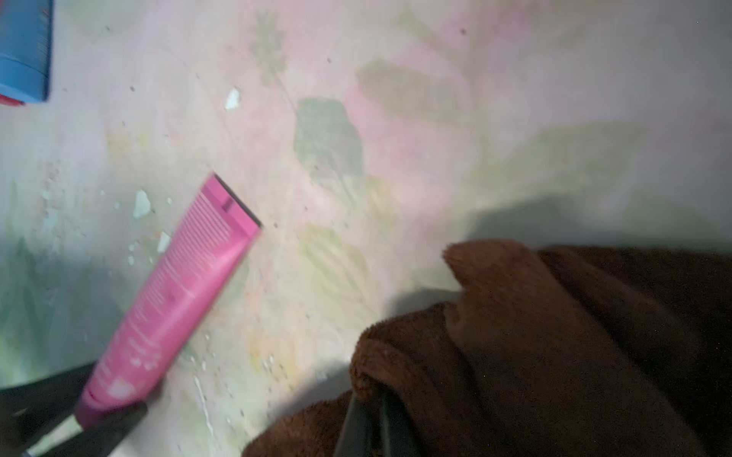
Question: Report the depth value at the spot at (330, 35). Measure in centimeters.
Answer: Around 11.5 centimeters.

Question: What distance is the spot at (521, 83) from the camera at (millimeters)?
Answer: Around 84 millimeters.

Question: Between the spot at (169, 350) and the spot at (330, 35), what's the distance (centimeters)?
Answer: Around 17.4 centimeters.

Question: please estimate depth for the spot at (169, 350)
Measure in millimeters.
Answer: Around 143 millimeters.

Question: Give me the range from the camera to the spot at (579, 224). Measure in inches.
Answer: Around 3.1 inches.

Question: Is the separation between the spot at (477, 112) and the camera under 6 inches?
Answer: Yes.

